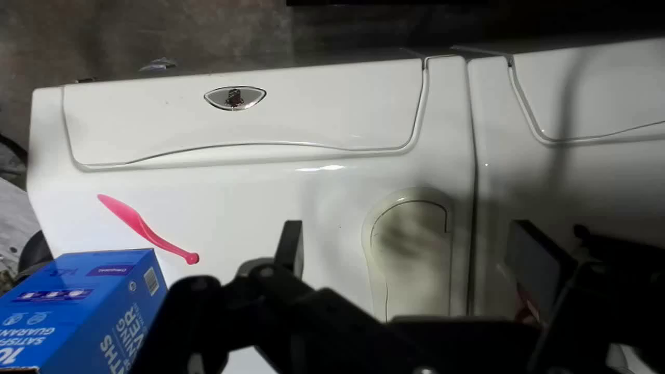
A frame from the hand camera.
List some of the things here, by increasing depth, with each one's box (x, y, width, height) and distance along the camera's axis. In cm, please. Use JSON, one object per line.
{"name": "blue cardboard box", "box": [0, 249, 167, 125], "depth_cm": 48.2}
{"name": "pink plastic spatula", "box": [97, 194, 102, 71], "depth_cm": 59.9}

